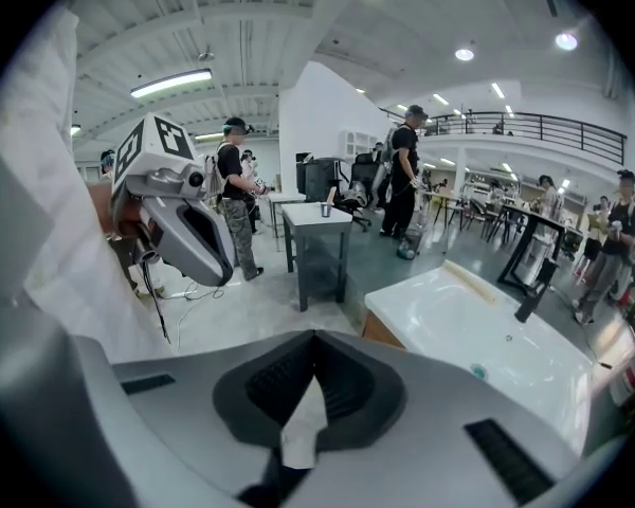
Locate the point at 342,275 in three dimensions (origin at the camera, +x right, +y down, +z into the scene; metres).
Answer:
(0.203, 0.178, 1.286)

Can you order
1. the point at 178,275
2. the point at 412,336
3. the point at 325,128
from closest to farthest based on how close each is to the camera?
the point at 412,336 < the point at 178,275 < the point at 325,128

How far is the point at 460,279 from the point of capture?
0.412 meters

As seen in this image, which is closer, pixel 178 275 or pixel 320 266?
pixel 320 266

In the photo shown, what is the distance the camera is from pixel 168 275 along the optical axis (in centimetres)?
167.1

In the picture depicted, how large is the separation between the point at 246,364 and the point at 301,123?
3854mm

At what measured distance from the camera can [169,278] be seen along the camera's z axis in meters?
1.615

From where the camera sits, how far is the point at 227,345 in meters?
0.999

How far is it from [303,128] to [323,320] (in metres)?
3.545

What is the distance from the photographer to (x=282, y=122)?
2.251 meters

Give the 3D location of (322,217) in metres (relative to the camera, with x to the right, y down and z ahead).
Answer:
(0.033, -0.249, 1.069)

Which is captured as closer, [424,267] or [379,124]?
[424,267]

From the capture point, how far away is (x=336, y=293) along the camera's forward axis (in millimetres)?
1396

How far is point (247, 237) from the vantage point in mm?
1493

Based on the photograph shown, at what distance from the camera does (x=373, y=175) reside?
6.980 ft

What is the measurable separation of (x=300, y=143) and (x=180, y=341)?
3679 mm

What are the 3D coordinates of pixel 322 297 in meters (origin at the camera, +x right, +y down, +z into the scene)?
(0.045, 0.416, 1.481)

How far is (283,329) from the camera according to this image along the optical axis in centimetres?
116.2

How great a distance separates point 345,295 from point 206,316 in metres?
1.263

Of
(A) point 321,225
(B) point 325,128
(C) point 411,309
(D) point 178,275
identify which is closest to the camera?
(C) point 411,309

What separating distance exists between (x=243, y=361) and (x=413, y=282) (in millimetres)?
470

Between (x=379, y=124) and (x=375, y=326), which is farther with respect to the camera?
(x=379, y=124)

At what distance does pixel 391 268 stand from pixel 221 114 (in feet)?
16.815
